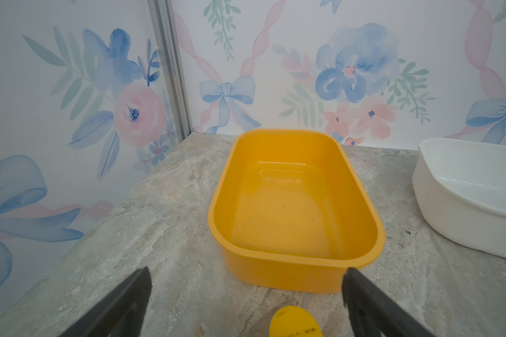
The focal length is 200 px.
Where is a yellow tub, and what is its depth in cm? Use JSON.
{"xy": [295, 224], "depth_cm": 26.8}
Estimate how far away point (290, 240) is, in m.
0.249
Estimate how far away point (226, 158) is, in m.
0.416
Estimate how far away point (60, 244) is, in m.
0.292
